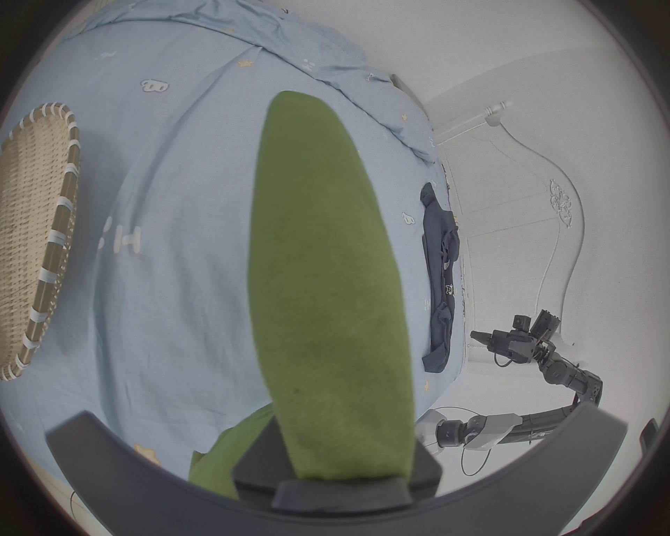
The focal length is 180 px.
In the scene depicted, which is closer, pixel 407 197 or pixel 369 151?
pixel 369 151

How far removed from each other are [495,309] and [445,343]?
0.448 metres

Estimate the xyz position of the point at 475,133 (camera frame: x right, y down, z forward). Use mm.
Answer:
(834, -807, 744)

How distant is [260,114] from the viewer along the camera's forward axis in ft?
0.750

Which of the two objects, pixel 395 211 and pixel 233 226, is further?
pixel 395 211

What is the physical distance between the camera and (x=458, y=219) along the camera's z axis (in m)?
0.845

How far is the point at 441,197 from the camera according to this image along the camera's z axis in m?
0.744

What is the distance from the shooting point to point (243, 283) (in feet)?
0.642

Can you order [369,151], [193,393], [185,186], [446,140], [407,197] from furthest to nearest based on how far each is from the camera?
[446,140], [407,197], [369,151], [185,186], [193,393]

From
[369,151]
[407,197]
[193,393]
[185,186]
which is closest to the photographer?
[193,393]

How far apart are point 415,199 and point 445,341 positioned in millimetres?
447

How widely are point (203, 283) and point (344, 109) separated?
0.511m

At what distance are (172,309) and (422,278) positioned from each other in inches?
20.86

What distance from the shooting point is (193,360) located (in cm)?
14.6

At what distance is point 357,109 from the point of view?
0.423m

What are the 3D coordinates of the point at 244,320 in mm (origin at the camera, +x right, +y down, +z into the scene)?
(-104, 59, 190)

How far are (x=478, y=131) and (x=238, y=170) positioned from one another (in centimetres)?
130.4

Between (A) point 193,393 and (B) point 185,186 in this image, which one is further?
(B) point 185,186

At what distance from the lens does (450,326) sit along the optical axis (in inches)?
19.30

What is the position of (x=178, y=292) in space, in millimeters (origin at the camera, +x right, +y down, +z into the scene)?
(-161, 24, 148)

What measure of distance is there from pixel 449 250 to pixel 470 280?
28.0cm

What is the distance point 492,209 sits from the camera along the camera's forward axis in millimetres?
692

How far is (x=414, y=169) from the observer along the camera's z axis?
0.578m
